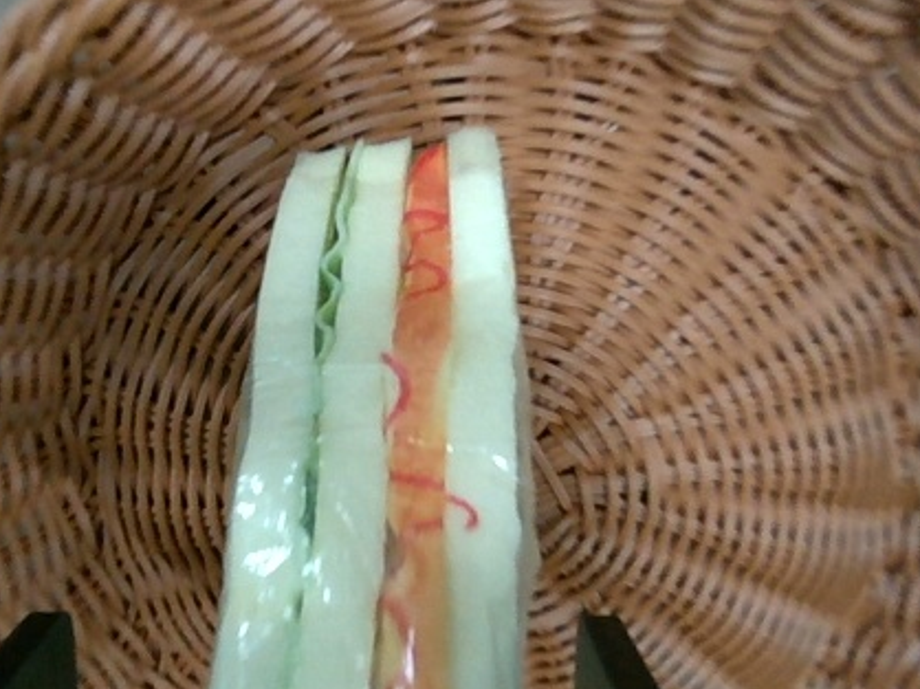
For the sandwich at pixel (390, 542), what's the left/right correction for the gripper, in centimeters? 1.1 centimeters right.
